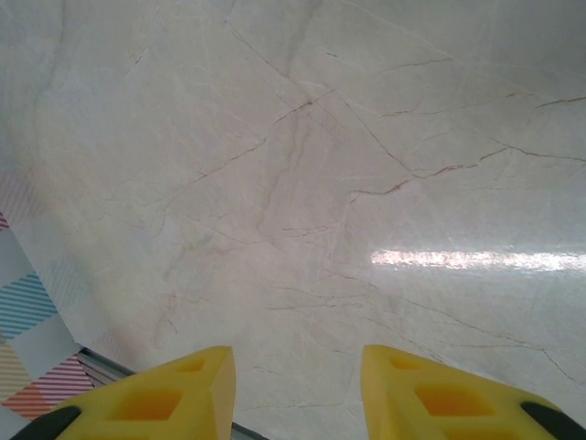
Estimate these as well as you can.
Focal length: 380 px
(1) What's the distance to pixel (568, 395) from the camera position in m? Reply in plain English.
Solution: Looks like 0.15 meters.
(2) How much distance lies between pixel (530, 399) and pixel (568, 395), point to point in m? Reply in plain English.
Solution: Just about 0.12 meters.
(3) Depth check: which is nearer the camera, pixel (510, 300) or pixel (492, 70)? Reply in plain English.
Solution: Pixel (492, 70) sits closer.
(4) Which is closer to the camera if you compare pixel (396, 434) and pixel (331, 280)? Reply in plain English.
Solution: Pixel (396, 434) is closer to the camera.
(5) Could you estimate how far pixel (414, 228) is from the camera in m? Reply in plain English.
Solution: Maybe 0.17 meters.
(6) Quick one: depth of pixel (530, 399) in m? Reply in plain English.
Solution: 0.06 meters from the camera.
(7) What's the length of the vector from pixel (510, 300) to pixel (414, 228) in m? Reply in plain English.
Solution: ~0.05 meters
